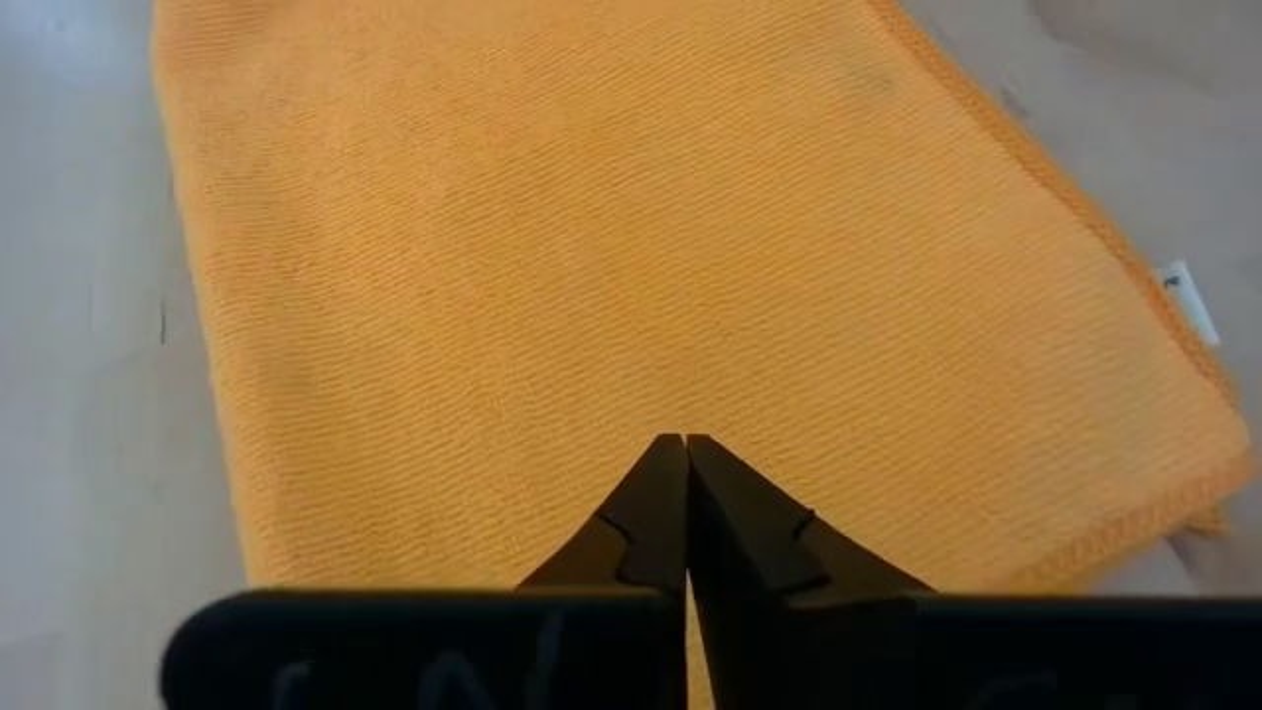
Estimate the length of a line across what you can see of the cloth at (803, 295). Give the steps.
Real size ≈ 23.4 cm
Endpoints: (198, 295), (1164, 295)
Size in the image = 1164 − 198 = 966 px
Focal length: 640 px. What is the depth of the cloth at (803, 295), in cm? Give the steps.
Distance from the camera = focal length × real size / size in the image = 640 × 23.4 / 966 = 15.5 cm
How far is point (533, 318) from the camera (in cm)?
15.9
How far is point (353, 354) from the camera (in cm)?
16.0
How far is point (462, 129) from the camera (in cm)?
18.3
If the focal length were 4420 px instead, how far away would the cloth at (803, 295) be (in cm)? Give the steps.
Distance from the camera = focal length × real size / size in the image = 4420 × 23.4 / 966 = 107.1 cm
